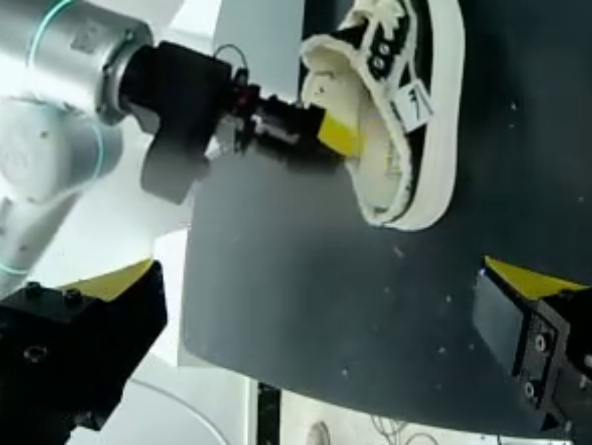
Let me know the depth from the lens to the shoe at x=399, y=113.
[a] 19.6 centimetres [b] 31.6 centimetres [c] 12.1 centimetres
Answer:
b
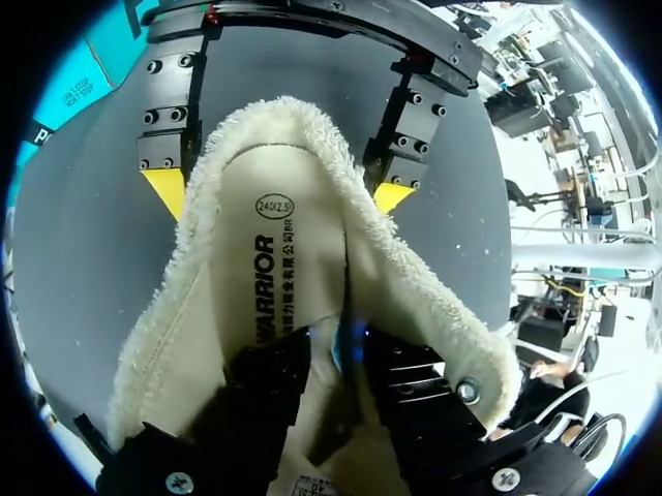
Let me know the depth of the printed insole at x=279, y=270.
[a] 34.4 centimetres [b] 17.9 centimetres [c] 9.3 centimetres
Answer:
c
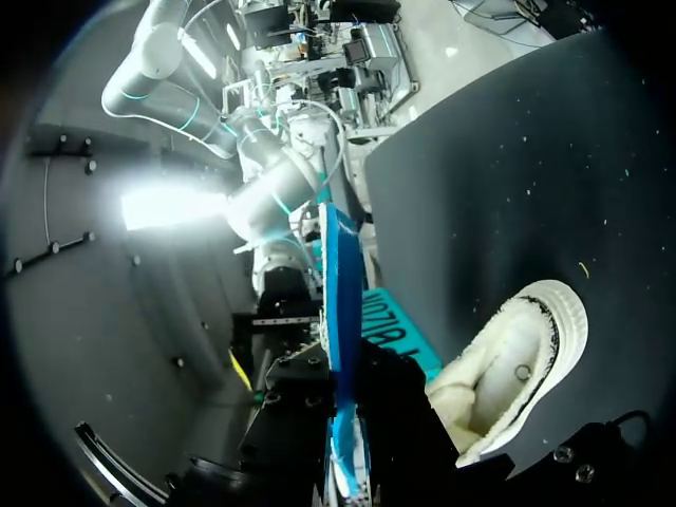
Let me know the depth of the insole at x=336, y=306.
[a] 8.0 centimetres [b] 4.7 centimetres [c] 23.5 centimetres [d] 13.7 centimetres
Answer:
a
